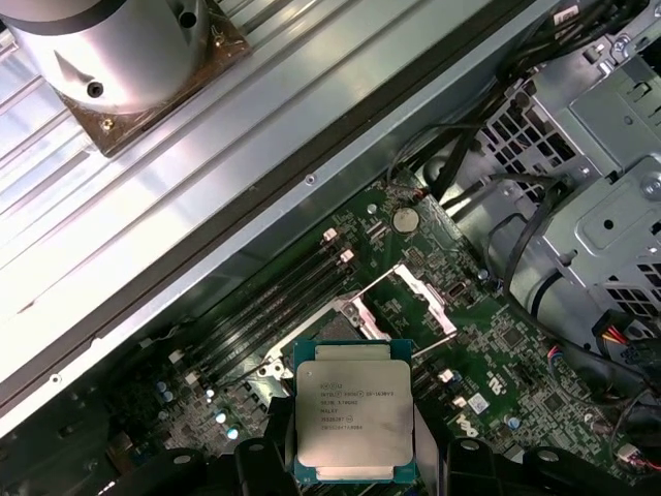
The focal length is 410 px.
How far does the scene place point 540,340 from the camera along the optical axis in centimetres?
31.6

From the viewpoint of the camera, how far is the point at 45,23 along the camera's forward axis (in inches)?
9.90

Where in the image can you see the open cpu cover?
(412,300)

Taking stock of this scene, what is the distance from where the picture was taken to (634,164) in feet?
0.800

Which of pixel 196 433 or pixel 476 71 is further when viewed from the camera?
pixel 196 433

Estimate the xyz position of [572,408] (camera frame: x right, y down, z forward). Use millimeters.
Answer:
(187, 120, 312)

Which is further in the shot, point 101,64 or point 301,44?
point 301,44

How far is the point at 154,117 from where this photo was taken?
333mm

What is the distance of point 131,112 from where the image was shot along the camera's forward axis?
330 mm

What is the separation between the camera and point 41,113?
1.114ft

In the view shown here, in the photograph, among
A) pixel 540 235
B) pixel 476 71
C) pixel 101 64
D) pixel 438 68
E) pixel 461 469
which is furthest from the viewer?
pixel 101 64

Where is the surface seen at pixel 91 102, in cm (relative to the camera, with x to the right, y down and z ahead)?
(-18.8, -11.8, 31.8)

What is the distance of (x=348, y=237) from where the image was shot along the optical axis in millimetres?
324

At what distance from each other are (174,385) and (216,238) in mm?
193

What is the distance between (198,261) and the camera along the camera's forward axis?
0.174m

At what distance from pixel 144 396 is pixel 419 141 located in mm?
291

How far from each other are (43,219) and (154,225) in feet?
0.307

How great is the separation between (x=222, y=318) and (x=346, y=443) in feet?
0.649
